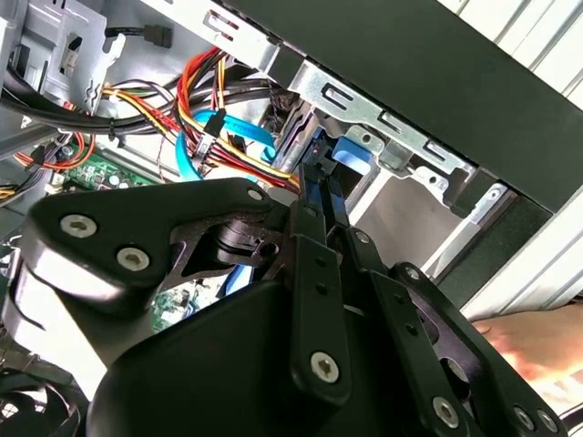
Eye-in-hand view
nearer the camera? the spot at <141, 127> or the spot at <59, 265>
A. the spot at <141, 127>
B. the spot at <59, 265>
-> B. the spot at <59, 265>
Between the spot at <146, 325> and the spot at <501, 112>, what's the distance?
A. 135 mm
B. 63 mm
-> A. 135 mm
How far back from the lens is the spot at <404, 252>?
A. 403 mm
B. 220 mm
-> B. 220 mm
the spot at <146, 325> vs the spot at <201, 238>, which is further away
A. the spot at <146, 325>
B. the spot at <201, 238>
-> B. the spot at <201, 238>
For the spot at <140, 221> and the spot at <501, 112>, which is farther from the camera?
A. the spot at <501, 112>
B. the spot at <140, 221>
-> A. the spot at <501, 112>
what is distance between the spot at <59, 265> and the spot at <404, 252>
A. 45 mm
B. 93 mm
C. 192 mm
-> C. 192 mm
